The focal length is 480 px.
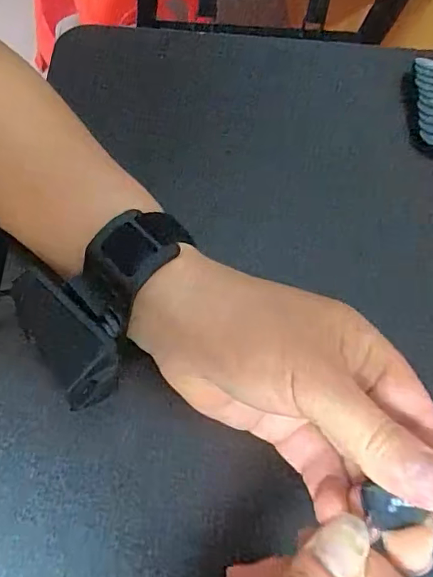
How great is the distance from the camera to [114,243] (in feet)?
0.73

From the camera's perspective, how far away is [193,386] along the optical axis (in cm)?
24.1

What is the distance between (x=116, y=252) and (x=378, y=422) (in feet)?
0.41

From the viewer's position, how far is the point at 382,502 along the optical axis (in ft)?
0.72

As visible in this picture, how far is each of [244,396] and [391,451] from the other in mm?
55

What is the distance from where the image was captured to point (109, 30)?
1.164 ft

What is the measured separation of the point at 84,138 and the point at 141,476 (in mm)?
191

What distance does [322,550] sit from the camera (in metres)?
0.21

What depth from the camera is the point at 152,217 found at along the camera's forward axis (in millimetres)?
233

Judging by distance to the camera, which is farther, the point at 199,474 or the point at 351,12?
the point at 351,12

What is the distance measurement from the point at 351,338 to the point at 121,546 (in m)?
0.16

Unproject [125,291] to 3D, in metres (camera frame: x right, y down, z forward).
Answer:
(-0.043, 0.000, 0.224)

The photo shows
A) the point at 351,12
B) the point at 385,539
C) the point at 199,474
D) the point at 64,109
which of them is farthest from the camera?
the point at 351,12

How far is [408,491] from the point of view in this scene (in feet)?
0.67

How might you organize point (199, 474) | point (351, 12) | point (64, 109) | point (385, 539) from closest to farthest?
1. point (385, 539)
2. point (64, 109)
3. point (199, 474)
4. point (351, 12)

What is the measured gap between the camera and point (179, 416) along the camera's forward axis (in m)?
0.29

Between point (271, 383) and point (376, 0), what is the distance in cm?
67.5

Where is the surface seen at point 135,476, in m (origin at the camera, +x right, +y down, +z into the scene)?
(-0.048, 0.099, 0.291)

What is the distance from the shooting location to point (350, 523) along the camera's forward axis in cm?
21.3

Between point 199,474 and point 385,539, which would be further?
point 199,474

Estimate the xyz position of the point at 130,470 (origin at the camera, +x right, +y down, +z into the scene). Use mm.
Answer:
(-52, 96, 291)

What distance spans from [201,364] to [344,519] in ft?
0.24
